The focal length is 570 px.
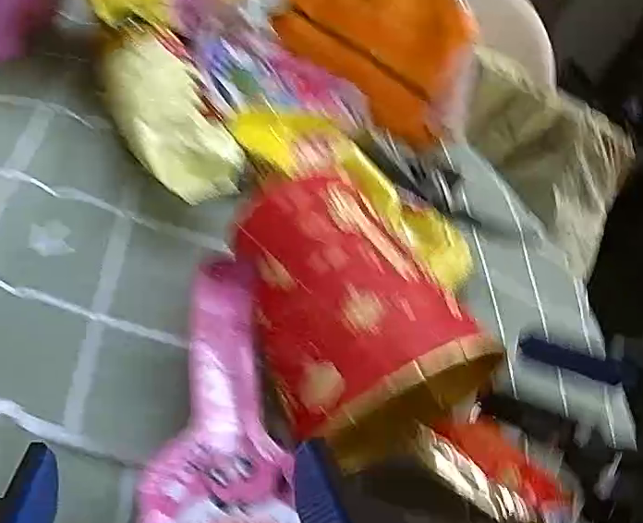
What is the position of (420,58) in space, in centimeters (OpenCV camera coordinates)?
(6.6, -12.4, 33.4)

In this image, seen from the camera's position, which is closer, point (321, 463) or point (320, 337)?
point (321, 463)

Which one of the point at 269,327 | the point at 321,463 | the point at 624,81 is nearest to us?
the point at 321,463

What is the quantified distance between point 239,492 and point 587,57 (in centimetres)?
327.9

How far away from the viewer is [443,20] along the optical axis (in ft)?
0.993

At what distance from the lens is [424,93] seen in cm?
33.9

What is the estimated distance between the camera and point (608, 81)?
2.726m

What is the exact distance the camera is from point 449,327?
0.156m

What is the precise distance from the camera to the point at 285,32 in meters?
0.372

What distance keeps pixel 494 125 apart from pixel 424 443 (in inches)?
15.38

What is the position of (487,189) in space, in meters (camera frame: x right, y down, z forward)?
(0.118, -0.051, 0.387)

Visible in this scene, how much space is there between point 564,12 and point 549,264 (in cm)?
287.3

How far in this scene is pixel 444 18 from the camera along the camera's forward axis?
30.0 centimetres

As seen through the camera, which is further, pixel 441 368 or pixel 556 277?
pixel 556 277

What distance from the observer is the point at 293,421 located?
156mm

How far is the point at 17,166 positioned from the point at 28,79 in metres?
0.065

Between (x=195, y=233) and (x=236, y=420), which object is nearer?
(x=236, y=420)

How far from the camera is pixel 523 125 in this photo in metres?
0.477

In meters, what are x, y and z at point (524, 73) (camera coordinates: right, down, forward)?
(0.263, -0.232, 0.653)

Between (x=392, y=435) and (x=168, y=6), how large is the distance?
0.230 metres

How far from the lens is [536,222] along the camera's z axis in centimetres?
39.7

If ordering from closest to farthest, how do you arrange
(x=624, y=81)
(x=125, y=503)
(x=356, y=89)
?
(x=125, y=503)
(x=356, y=89)
(x=624, y=81)

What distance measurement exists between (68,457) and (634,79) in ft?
10.440
